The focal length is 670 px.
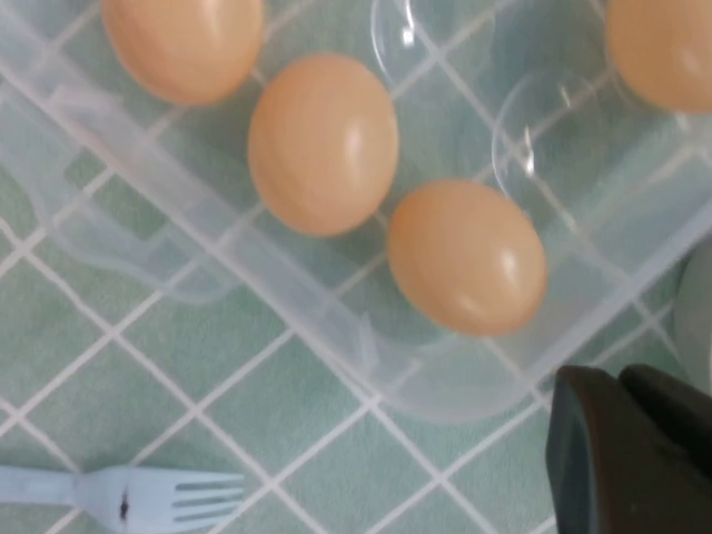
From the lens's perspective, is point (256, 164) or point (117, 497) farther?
point (117, 497)

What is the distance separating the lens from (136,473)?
243 mm

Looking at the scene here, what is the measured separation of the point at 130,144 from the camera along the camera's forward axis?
219 millimetres

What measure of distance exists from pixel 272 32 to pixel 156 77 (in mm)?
48

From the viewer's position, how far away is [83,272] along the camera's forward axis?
22.8cm

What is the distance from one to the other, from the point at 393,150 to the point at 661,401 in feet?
0.36

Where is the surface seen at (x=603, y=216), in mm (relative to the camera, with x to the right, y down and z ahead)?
(82, -19, 226)

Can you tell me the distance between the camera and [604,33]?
0.21m

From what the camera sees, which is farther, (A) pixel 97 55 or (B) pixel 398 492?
(B) pixel 398 492

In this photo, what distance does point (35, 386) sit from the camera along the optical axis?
237mm

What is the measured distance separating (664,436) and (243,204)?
16.2 centimetres

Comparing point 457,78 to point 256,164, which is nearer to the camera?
point 256,164

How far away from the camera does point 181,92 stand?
0.18 m

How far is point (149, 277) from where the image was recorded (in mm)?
229

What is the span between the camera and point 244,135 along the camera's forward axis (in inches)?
8.61

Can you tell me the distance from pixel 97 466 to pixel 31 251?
0.260 ft

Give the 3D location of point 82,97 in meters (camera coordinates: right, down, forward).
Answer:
(-0.087, -0.056, 0.216)

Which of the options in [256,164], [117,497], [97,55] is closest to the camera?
[256,164]

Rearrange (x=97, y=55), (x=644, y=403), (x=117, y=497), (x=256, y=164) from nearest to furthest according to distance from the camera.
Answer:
(x=644, y=403)
(x=256, y=164)
(x=97, y=55)
(x=117, y=497)

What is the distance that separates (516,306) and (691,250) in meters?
0.08

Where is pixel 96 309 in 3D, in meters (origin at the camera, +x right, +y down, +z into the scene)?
(-0.089, 0.012, 0.231)

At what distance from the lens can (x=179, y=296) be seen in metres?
0.23

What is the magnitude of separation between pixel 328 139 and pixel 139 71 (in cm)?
5.3
